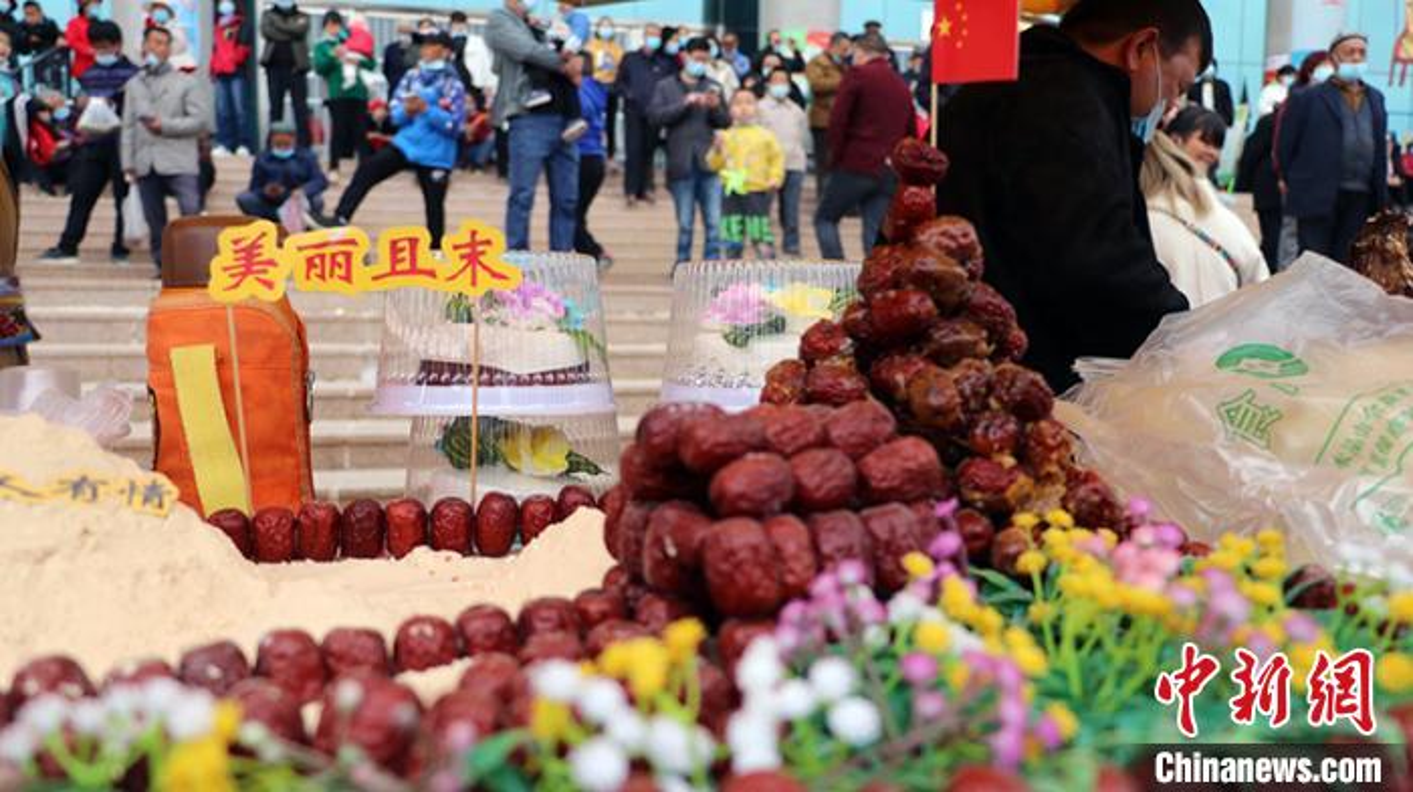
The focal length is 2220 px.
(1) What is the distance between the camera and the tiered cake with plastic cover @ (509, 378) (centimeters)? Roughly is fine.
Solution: Approximately 253 cm.
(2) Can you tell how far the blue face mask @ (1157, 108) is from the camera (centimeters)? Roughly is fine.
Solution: Its depth is about 274 cm.
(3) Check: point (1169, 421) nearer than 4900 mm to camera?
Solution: Yes.
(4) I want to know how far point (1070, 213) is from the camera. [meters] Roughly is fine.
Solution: Its depth is about 2.57 m.
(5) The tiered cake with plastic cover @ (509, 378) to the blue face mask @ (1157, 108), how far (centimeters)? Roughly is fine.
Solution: Just about 88 cm.
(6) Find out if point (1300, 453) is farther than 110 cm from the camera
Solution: Yes.
